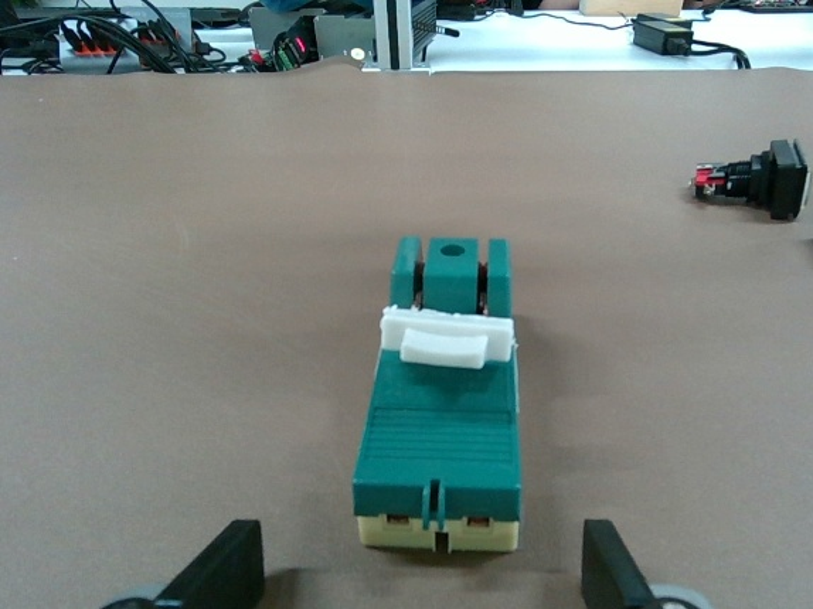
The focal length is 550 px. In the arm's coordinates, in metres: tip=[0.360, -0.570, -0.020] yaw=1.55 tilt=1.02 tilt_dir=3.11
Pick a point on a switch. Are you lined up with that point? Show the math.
Switch: at (438, 425)
Spot straight below the gripper: (423, 553)
Gap right in the picture ≈ 0.006 m
Gap up in the picture ≈ 0.014 m
Picture right, in the arm's axes = (cos(yaw), sin(yaw)) = (cos(1.55), sin(1.55)) = (0.021, 1.000)
Picture up, in the arm's axes = (-sin(yaw), cos(yaw)) = (-1.000, 0.021)
Move = gap right × picture right + gap up × picture up = 0.006 × (0.021, 1.000) + 0.014 × (-1.000, 0.021) = (-0.014, 0.006) m
New position = tip + move = (0.360, -0.570) + (-0.014, 0.006) = (0.346, -0.564) m
Length of the move = √((-0.014)² + 0.006²) = 0.015 m
Lined up (within 0.02 m)? 0.015 < 0.02, so yes
